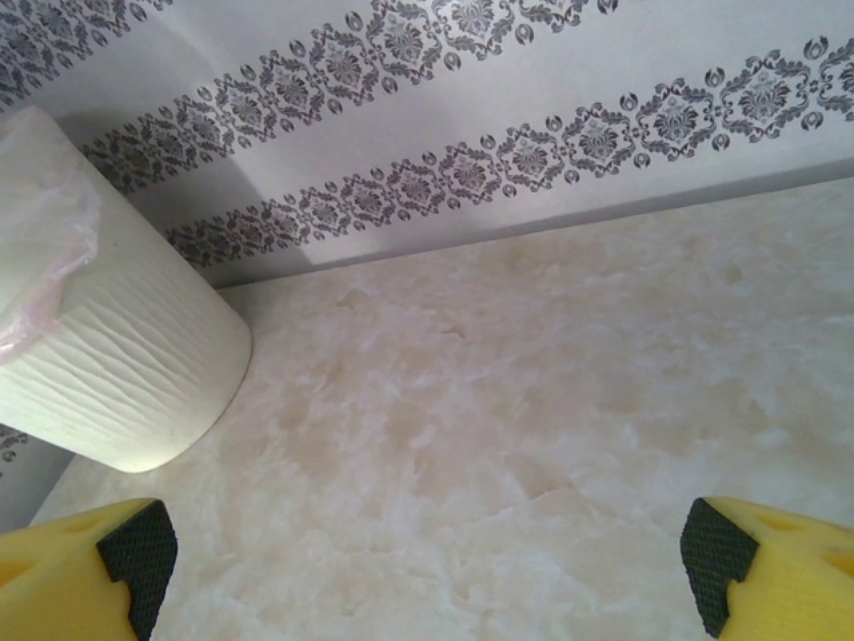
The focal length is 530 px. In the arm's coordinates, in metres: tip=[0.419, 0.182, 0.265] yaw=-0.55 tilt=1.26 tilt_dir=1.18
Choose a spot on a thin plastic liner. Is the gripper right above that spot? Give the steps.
Thin plastic liner: pixel (40, 254)
Going straight down, the gripper lands: below the picture
Gap right in the picture ≈ -0.328 m
Gap up in the picture ≈ 0.276 m
Picture right, in the arm's axes = (cos(yaw), sin(yaw)) = (cos(-0.55), sin(-0.55)) = (0.853, -0.523)
Picture up, in the arm's axes = (-sin(yaw), cos(yaw)) = (0.523, 0.853)
Move = gap right · picture right + gap up · picture up = -0.328 · (0.853, -0.523) + 0.276 · (0.523, 0.853) = (-0.135, 0.407) m
Target = tip + move = (0.419, 0.182) + (-0.135, 0.407) = (0.284, 0.589) m
Length of the move = √((-0.135)² + 0.407²) = 0.429 m
Lined up (within 0.02 m)? 0.429 ≥ 0.02, so no
